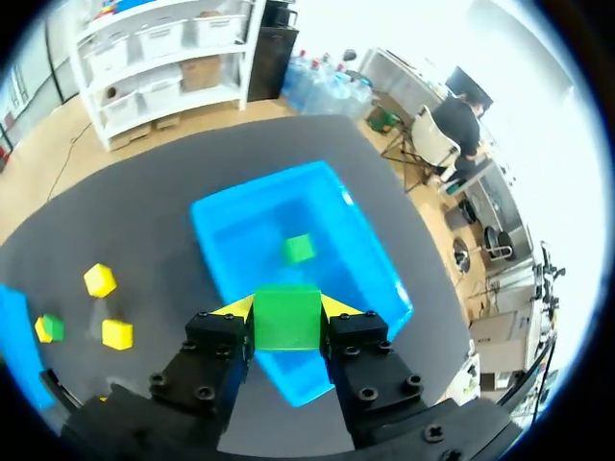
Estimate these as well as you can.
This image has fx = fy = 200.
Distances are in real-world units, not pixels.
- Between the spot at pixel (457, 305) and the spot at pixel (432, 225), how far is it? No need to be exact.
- Roughly 139cm.
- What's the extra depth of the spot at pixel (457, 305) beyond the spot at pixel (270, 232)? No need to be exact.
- Roughly 4cm.
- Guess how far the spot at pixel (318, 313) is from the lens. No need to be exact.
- Roughly 10cm.
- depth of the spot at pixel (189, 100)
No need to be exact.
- Roughly 108cm.
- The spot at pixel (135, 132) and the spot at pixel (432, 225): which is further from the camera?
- The spot at pixel (432, 225).
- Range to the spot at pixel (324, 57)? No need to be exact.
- Roughly 137cm.
